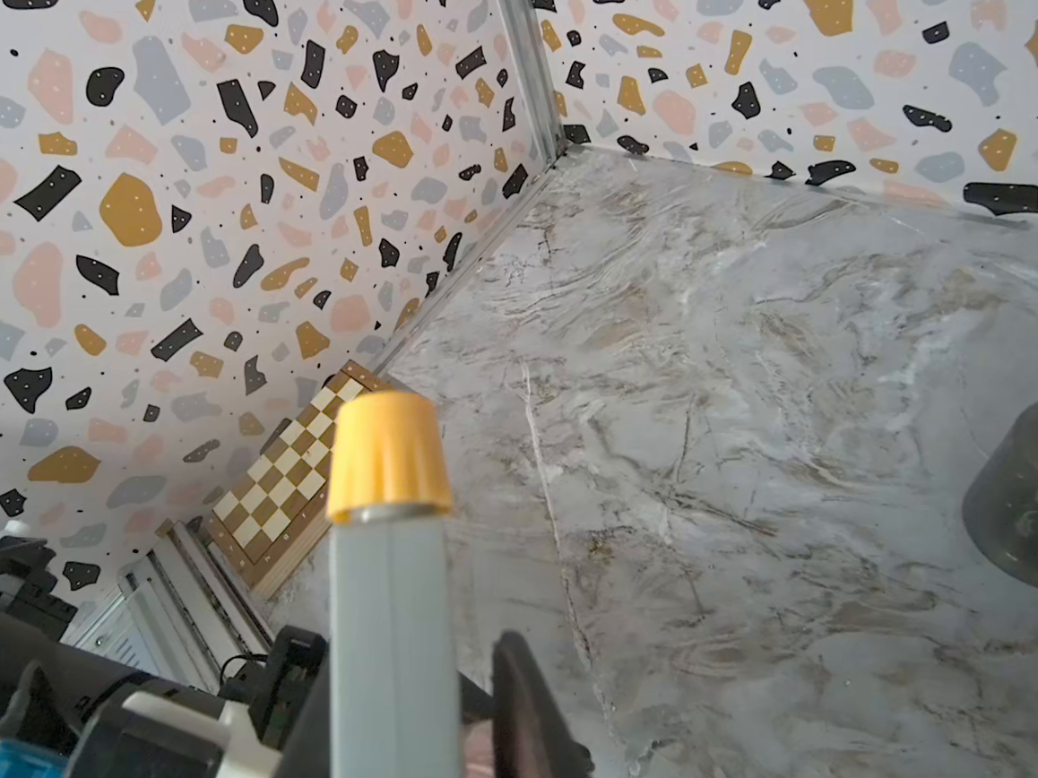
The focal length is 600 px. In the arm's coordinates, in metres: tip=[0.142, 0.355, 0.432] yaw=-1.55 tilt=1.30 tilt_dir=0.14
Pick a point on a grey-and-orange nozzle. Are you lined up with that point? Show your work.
Grey-and-orange nozzle: at (390, 630)
Going straight down, the gripper lands at: (433, 669)
Error right in the picture: about 0.008 m (measured in the arm's xy plane; from this camera angle, the point appears left of the landing spot)
Error up in the picture: about -0.007 m (measured in the arm's xy plane; from this camera angle, the point appears above the landing spot)
Picture right, in the arm's axes = (cos(yaw), sin(yaw)) = (cos(-1.55), sin(-1.55)) = (0.021, -1.000)
Picture up, in the arm's axes = (-sin(yaw), cos(yaw)) = (1.000, 0.021)
Move = error right * picture right + error up * picture up = 0.008 * (0.021, -1.000) + (-0.007) * (1.000, 0.021) = (-0.007, -0.008) m
Target = tip + move = (0.142, 0.355) + (-0.007, -0.008) = (0.135, 0.347) m
Distance to move = sqrt((-0.007)^2 + (-0.008)^2) = 0.011 m
Lined up (within 0.02 m)? 0.011 < 0.02, so yes
